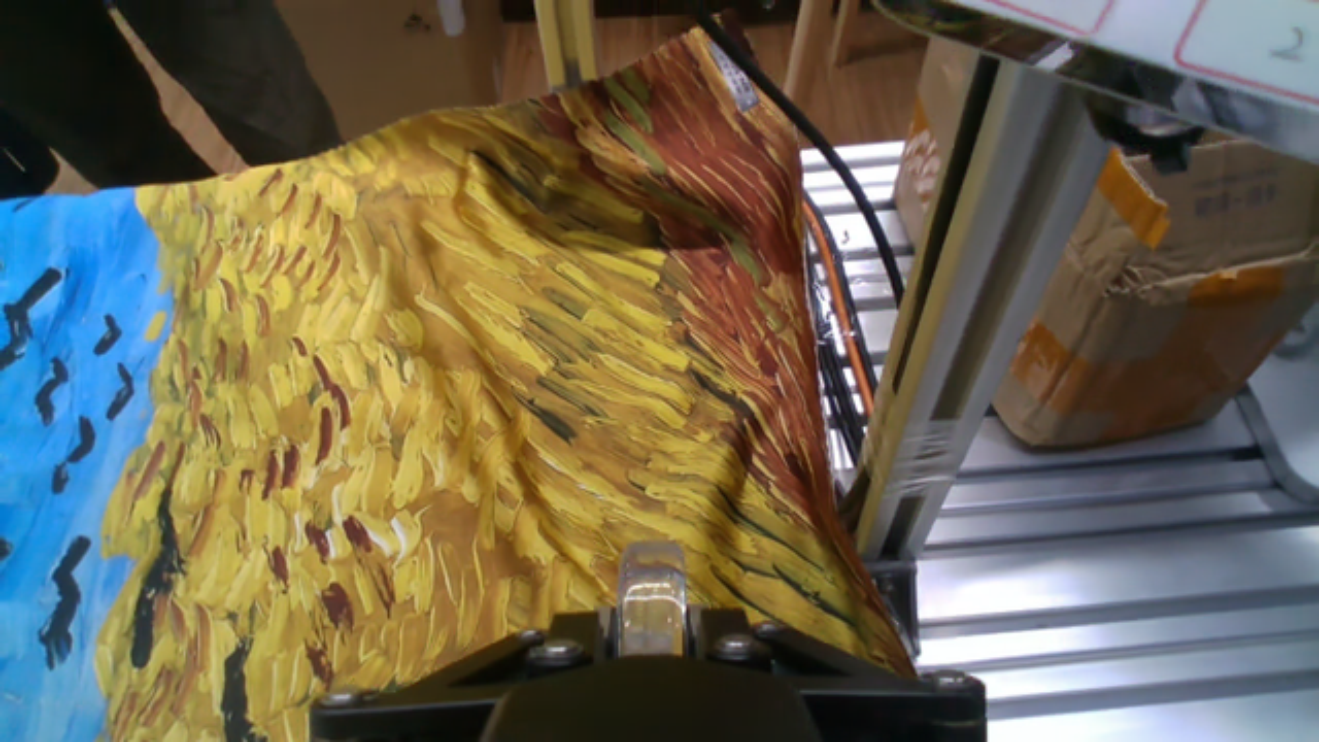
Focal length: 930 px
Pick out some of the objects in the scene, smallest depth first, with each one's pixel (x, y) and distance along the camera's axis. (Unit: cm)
- brown cardboard box: [1167, 293]; 40.3 cm
- yellow painted cloth: [421, 386]; 54.0 cm

